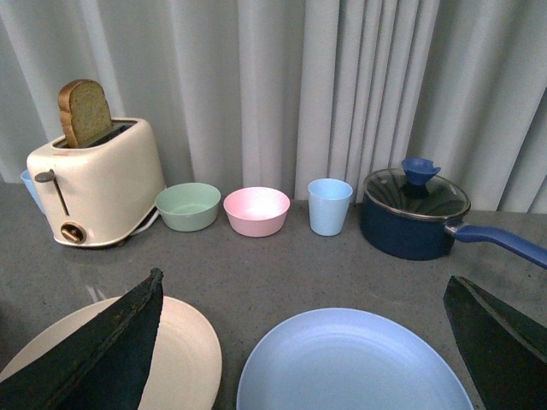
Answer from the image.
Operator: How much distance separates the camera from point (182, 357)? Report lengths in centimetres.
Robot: About 38.2 cm
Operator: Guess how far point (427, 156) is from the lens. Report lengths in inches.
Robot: About 25.8 in
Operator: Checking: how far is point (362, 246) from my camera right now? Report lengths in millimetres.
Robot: About 583 mm
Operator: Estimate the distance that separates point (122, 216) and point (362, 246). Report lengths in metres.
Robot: About 0.404 m
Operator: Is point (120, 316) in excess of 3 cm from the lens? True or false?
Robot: True
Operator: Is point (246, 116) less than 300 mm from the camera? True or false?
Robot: False
